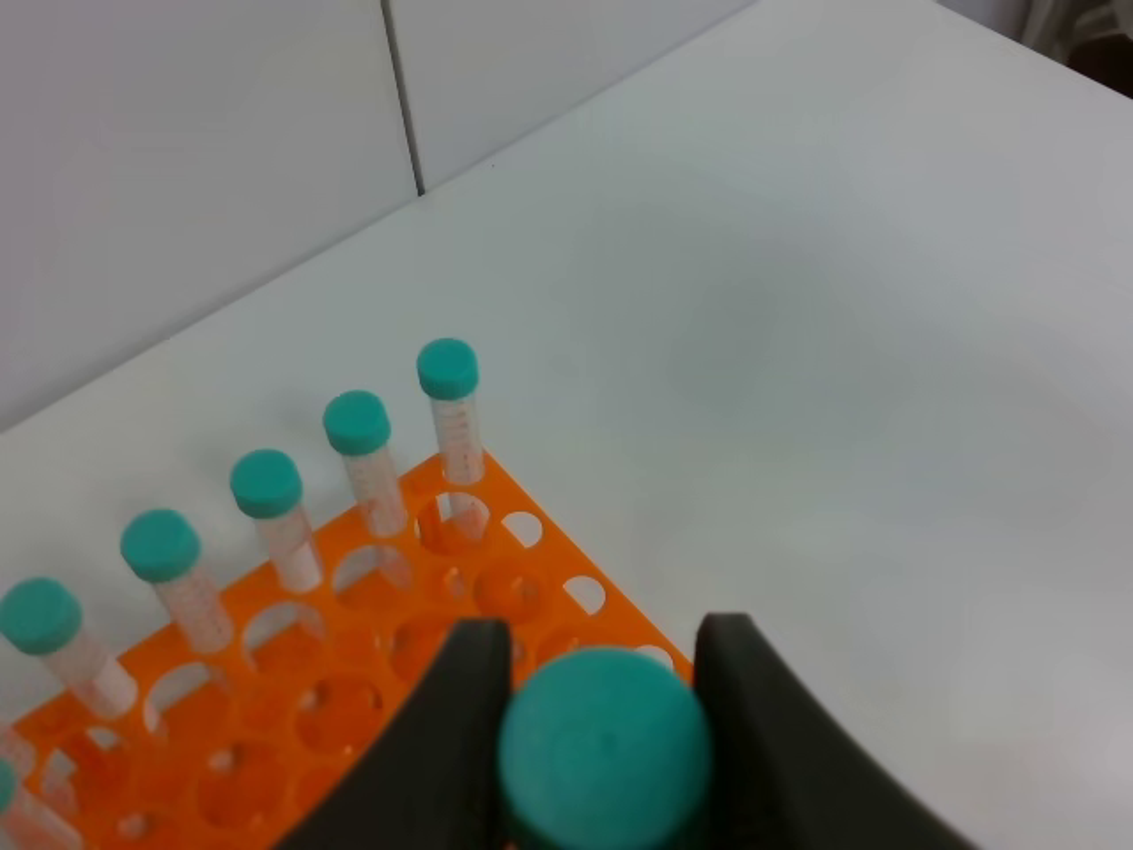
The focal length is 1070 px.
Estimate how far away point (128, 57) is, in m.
0.44
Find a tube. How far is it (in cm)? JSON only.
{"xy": [606, 753], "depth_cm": 9.7}
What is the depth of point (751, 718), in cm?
9.9
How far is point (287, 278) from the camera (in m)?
0.57
